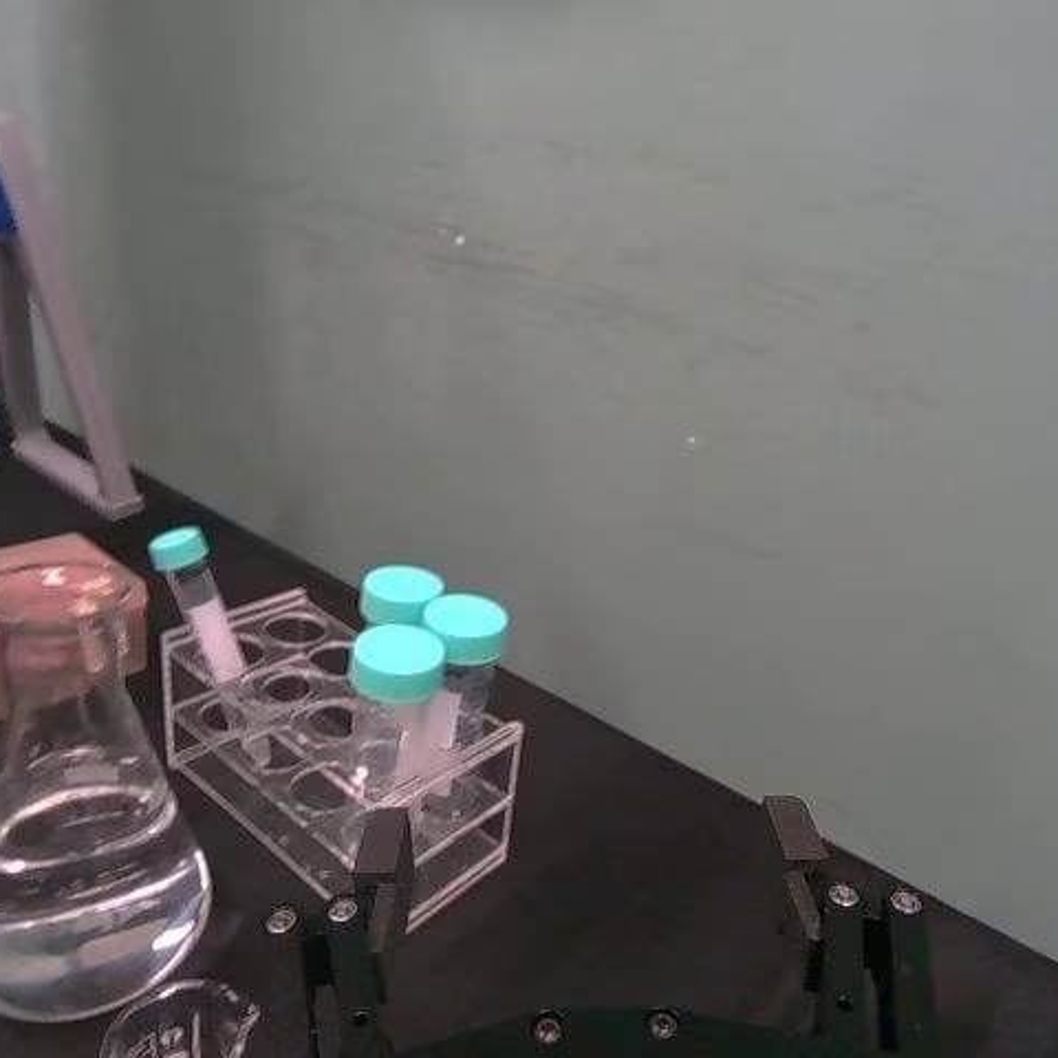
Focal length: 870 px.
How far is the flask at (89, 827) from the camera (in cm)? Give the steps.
Real span: about 15.2 cm
Edges: (76, 1019), (107, 570)
Apparent span = sqrt((107 - 76)^2 + (1019 - 570)^2) = 450 px
Depth = focal length * real span / apparent span = 870 * 15.2 / 450 = 29.4 cm
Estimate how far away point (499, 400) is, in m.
0.952
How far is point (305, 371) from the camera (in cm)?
113.5
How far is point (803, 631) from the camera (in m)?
0.810
